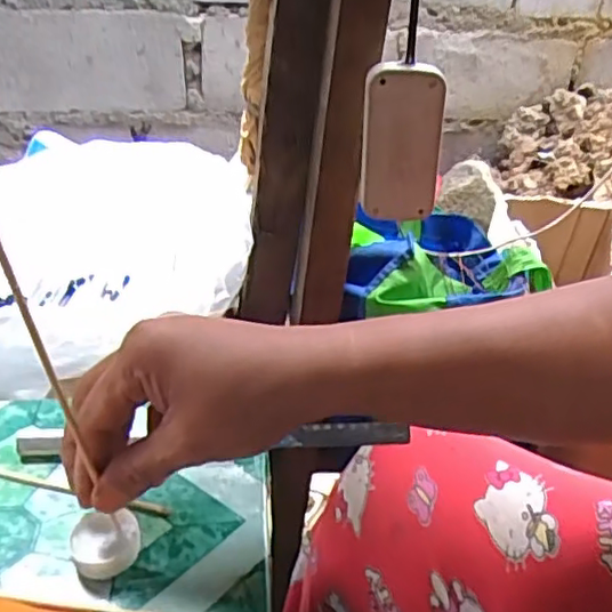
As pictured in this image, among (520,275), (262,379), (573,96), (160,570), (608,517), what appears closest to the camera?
(262,379)

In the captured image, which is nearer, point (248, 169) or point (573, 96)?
point (248, 169)

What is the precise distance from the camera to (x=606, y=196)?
4.187 feet

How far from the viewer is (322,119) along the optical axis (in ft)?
1.837

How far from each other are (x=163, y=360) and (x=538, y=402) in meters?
0.180

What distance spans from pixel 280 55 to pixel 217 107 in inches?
36.88

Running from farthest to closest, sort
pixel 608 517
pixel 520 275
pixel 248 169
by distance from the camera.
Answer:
1. pixel 248 169
2. pixel 520 275
3. pixel 608 517

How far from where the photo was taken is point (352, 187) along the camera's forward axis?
0.585 meters

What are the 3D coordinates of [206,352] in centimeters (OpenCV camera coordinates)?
(-4.0, 1.9, 29.3)

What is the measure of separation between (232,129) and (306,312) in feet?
3.017

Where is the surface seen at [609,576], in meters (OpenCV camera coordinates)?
(0.172, 0.153, 0.390)

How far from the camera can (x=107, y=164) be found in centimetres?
68.9

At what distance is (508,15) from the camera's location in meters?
1.404

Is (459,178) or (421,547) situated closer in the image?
(421,547)

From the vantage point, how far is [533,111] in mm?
1496

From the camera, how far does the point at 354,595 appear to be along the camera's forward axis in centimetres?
47.2

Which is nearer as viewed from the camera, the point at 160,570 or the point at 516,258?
the point at 160,570

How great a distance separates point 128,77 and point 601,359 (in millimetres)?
1271

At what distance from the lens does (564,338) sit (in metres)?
0.336

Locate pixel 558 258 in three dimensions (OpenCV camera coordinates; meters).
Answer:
(0.351, -0.066, 0.942)

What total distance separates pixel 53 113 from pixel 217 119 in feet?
1.026

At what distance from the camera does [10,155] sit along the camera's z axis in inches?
56.16

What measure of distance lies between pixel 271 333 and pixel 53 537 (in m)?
0.153
